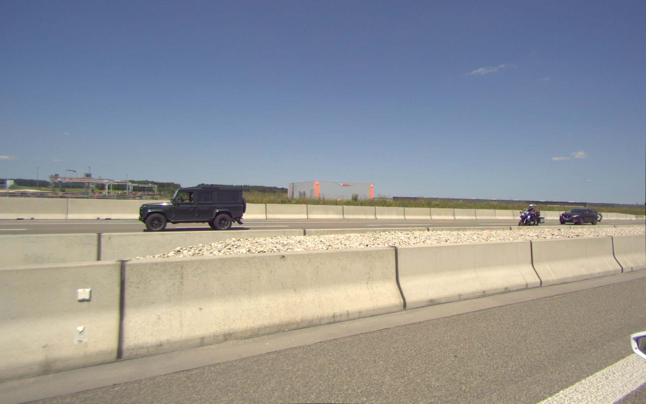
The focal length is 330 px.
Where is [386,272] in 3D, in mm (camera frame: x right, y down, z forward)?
(891, 961, 4865)

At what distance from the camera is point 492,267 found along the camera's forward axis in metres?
6.09

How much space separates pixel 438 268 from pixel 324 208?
2259cm

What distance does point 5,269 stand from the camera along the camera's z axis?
4.51 meters

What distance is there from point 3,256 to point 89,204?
59.2ft

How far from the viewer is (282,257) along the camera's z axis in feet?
13.4

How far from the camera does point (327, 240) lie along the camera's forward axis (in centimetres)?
584

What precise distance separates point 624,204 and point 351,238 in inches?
3271

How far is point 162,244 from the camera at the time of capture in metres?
5.54

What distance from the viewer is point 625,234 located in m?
8.97

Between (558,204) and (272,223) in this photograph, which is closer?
(272,223)

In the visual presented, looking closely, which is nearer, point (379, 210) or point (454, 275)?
point (454, 275)

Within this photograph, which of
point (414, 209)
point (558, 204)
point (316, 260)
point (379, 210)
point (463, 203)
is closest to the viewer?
point (316, 260)

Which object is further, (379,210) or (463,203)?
(463,203)

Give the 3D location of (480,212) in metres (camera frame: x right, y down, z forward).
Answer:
(17.82, 0.88, 38.04)

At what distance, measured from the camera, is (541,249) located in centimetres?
689

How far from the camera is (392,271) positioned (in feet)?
16.1

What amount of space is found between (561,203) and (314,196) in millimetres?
45570

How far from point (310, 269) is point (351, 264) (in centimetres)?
64

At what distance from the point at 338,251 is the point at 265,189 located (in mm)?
12593

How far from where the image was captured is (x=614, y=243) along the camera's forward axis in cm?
858

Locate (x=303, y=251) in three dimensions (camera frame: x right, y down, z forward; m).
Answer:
(-0.27, 0.58, 4.20)

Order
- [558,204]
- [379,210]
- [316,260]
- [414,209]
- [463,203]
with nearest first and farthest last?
[316,260] → [379,210] → [414,209] → [463,203] → [558,204]
